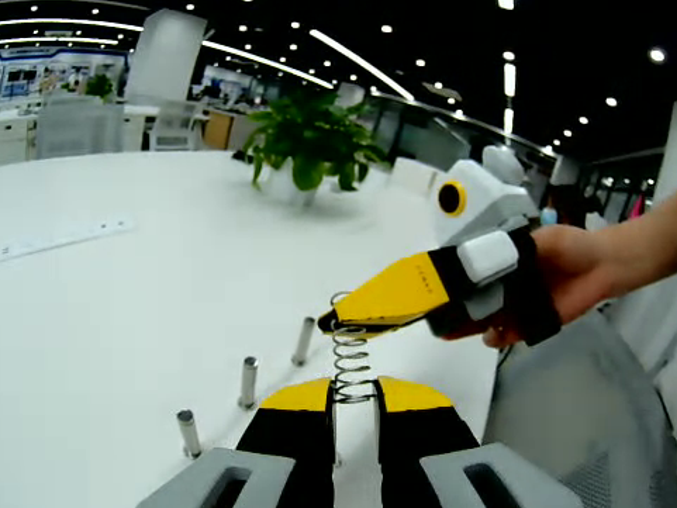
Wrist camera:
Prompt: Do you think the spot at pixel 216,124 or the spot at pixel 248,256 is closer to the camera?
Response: The spot at pixel 248,256, by the look of it.

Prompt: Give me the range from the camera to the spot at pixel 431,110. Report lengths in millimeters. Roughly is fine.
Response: 5263 millimetres or so.

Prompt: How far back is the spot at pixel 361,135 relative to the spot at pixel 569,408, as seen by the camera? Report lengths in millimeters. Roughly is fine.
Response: About 457 millimetres further away.

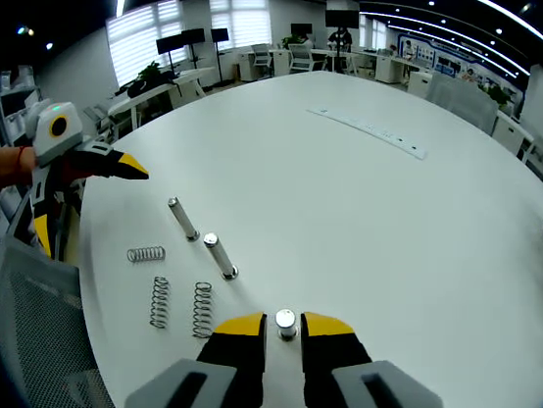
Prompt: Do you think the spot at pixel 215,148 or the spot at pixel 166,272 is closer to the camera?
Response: The spot at pixel 166,272, by the look of it.

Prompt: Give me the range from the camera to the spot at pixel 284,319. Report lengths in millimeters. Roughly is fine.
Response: 108 millimetres or so.

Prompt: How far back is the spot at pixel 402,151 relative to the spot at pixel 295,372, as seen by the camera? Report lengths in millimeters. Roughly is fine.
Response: About 206 millimetres further away.

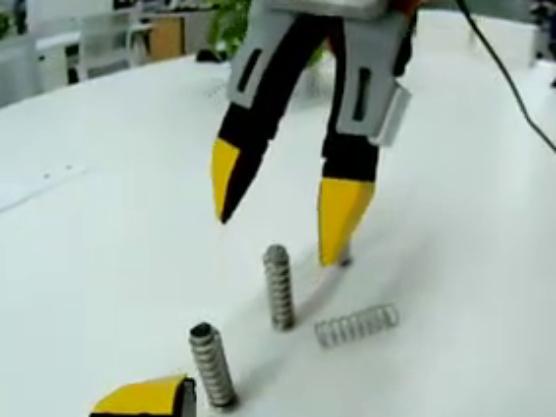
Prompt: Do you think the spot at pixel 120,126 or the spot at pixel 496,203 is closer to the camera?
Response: The spot at pixel 496,203, by the look of it.

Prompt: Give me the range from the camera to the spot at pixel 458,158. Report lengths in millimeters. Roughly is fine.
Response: 498 millimetres or so.

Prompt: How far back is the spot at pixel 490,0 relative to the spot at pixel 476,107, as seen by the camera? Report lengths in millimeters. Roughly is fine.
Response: About 3730 millimetres further away.

